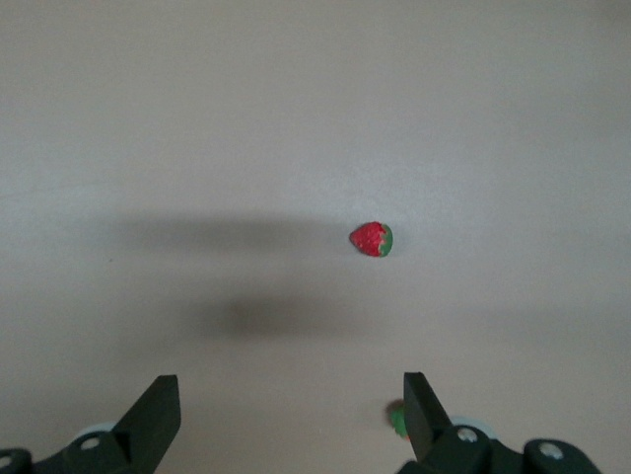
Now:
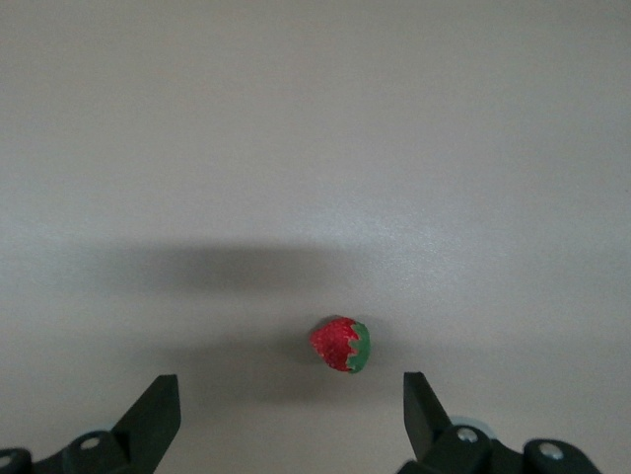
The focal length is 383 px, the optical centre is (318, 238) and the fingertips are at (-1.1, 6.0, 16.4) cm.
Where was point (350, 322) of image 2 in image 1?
[381, 224]
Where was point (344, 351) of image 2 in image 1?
[377, 241]
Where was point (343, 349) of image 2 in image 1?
[376, 240]
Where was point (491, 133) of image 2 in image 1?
[483, 94]
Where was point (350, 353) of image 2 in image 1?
[381, 242]
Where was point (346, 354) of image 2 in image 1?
[378, 243]
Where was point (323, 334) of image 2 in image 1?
[361, 232]
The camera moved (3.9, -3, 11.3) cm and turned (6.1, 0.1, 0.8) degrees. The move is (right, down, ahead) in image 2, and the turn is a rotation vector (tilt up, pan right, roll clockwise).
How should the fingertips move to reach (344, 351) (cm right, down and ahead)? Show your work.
In image 1: (377, 241)
Lens distortion: small
With the camera's turn undone = (377, 241) rotated by (-6.1, -0.1, -0.8) degrees = (377, 281)
Shift in y = 281 - 351 = -70 px
Pixels from centre = 281 - 238 = 43 px
Depth = (focal length * move down - pixels from centre * move ahead) / shift = (383 * (-3) - 43 * 11.3) / (-70) = (-1149 - 485.9) / (-70) = -1634.9 / (-70) = 23.4 cm
Right of the camera = (x - centre x) * depth / focal length = (344 - 318) * 23.4 / 383 = 1.6 cm
Down from the camera = (y - centre y) * depth / focal length = (351 - 238) * 23.4 / 383 = 6.9 cm
From the fingertips = (right, down, depth) - fingertips = (1.6, 6.9, 23.4) - (-1.1, 6.0, 16.4) = (2.7, 0.9, 7.0) cm
Would closing now pinch that exact spot? no
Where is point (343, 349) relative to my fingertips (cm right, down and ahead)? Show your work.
In image 1: (376, 240)
Lens distortion: small
With the camera's turn undone = (376, 240) rotated by (-6.1, -0.1, -0.8) degrees = (376, 280)
Shift in y = 280 - 349 = -69 px
Pixels from centre = 280 - 238 = 42 px
Depth = (focal length * move down - pixels from centre * move ahead) / shift = (383 * (-3) - 42 * 11.3) / (-69) = (-1149 - 474.6) / (-69) = -1623.6 / (-69) = 23.5 cm
Right of the camera = (x - centre x) * depth / focal length = (343 - 318) * 23.5 / 383 = 1.5 cm
Down from the camera = (y - centre y) * depth / focal length = (349 - 238) * 23.5 / 383 = 6.8 cm
From the fingertips = (right, down, depth) - fingertips = (1.5, 6.8, 23.5) - (-1.1, 6.0, 16.4) = (2.6, 0.8, 7.1) cm
Would closing now pinch that exact spot? no
